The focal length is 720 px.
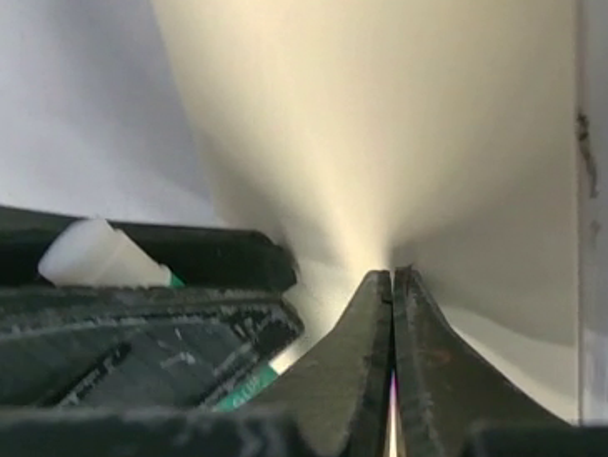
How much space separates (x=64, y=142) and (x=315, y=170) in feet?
0.449

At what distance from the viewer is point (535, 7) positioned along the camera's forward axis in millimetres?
98

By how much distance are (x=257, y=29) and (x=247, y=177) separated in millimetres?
44

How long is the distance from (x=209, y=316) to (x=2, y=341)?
4.0cm

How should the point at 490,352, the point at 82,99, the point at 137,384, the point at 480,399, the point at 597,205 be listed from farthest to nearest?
1. the point at 82,99
2. the point at 137,384
3. the point at 490,352
4. the point at 597,205
5. the point at 480,399

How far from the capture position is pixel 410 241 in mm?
146

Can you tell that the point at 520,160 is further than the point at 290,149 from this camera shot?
No

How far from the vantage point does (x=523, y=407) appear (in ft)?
0.248

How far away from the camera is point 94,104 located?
228 millimetres

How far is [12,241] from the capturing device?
0.173 m

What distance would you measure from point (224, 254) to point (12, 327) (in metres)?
0.050

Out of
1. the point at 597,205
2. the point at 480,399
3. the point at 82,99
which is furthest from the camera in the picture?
the point at 82,99

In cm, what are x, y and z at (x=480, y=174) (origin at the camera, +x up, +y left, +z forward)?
(0.9, -3.1, 12.2)

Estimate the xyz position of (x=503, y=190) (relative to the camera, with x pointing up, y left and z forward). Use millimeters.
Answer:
(6, -34, 120)

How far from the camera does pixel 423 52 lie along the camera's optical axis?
0.118 m

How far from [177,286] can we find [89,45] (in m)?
0.086

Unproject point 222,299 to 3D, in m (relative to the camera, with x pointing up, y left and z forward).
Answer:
(-0.016, 0.017, 0.164)

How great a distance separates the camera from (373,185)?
0.480 feet

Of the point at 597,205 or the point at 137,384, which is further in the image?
the point at 137,384

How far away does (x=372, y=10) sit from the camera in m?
0.123

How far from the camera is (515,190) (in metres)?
0.118

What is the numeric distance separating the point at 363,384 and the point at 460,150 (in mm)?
53
